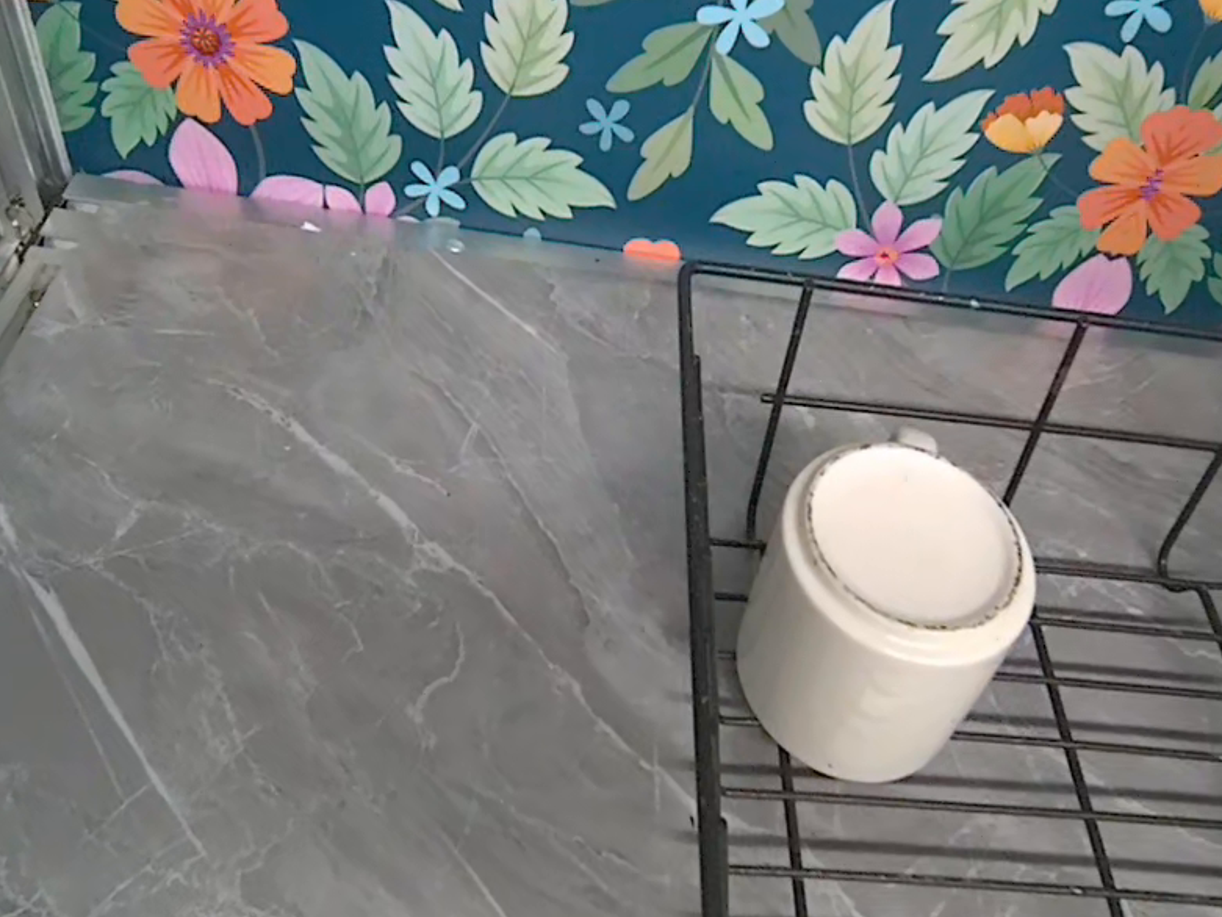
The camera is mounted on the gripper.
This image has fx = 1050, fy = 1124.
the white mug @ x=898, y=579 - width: 8 centimeters.
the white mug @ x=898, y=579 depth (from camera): 33 centimeters.
